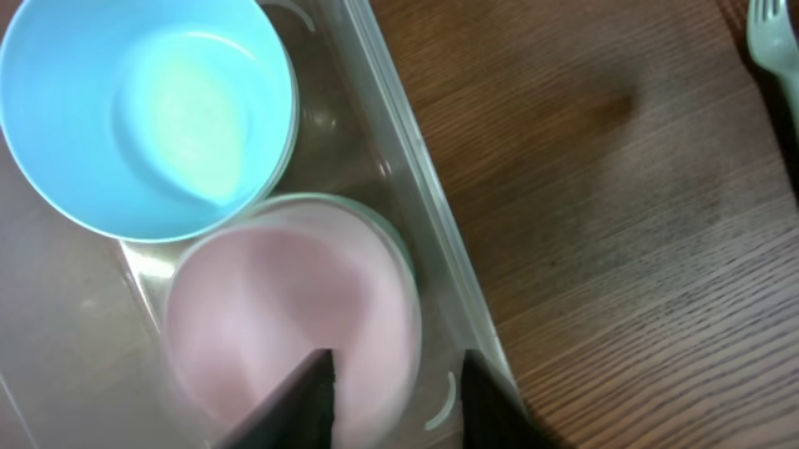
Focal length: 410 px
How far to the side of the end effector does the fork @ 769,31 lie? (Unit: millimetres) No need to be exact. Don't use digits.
Two hundred ten millimetres to the right.

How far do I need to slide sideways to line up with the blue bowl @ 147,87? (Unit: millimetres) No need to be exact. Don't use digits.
One hundred twenty-eight millimetres to the left.

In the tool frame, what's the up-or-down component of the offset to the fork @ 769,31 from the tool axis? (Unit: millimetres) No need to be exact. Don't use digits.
Seventy millimetres up.

